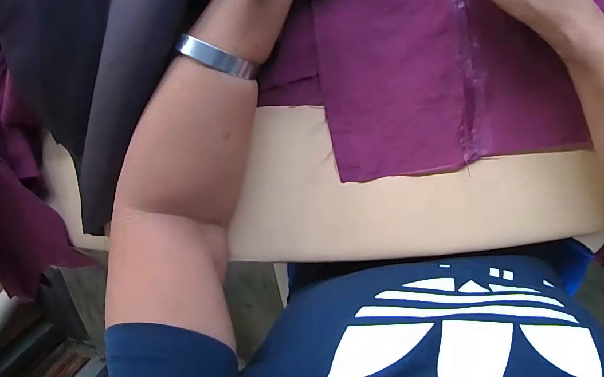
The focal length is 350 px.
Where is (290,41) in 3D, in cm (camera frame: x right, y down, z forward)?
(-1.1, -9.3, 21.4)

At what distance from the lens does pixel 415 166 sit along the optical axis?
21.9 cm

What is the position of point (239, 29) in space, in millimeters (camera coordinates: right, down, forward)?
(-38, -83, 175)

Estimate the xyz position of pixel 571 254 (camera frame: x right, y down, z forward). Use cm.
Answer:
(29.9, 8.7, 31.1)

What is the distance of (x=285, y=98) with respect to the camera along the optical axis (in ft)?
0.747

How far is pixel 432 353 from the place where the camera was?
175mm

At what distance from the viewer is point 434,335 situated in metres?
0.178

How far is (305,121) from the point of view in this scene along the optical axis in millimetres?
229

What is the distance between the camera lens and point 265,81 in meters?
0.226

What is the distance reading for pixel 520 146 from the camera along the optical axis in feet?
0.649

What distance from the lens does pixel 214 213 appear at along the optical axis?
22.8 cm

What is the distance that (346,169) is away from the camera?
231 mm
